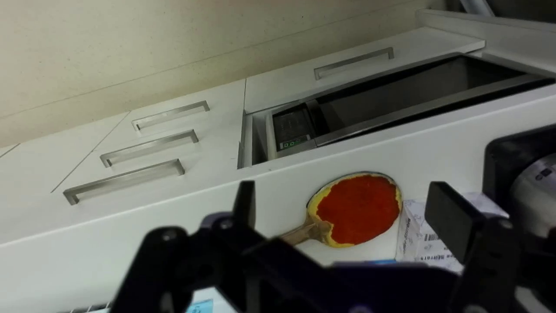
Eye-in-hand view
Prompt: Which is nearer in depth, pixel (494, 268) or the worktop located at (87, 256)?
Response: pixel (494, 268)

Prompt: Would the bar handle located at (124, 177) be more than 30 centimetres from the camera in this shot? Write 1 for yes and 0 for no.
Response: 1

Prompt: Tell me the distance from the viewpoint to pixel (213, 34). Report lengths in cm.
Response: roughly 121.2 centimetres

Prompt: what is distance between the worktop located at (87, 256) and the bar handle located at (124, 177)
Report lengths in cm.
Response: roughly 15.3 centimetres

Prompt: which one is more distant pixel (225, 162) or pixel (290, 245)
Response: pixel (225, 162)

